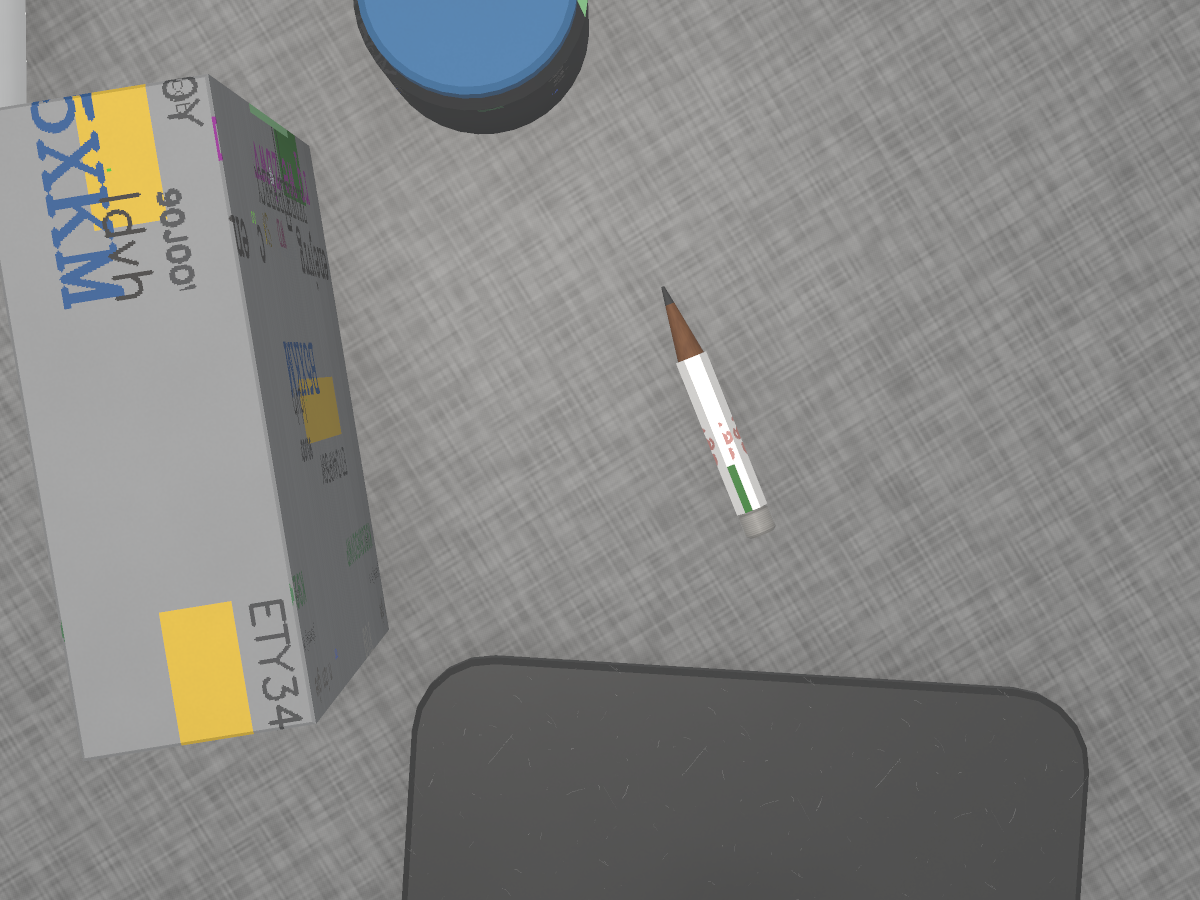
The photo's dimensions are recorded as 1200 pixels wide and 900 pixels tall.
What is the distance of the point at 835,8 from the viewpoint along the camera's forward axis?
2.690 feet

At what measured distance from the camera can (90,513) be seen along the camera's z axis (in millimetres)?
613

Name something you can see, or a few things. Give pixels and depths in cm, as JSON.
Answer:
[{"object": "pencil", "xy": [719, 427], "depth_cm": 81.5}]

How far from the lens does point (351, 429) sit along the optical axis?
810 millimetres

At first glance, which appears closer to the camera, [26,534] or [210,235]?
[210,235]

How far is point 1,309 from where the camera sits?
824 mm

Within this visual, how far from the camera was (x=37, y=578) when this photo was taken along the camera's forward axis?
827mm

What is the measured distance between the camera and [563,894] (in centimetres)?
82.1

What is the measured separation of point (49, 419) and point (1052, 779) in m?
0.366

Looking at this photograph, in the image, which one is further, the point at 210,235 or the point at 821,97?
the point at 821,97

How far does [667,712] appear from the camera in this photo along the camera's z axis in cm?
81.8

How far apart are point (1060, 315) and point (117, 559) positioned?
1.137 ft

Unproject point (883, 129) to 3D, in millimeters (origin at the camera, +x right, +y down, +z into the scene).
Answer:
(92, -104, 821)

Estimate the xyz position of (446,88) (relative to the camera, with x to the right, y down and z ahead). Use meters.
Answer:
(-0.043, -0.102, 0.716)

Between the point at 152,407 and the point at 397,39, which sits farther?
the point at 397,39

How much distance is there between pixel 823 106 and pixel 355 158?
0.501ft

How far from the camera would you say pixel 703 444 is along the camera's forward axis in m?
0.825

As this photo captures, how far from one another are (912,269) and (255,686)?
0.302 meters
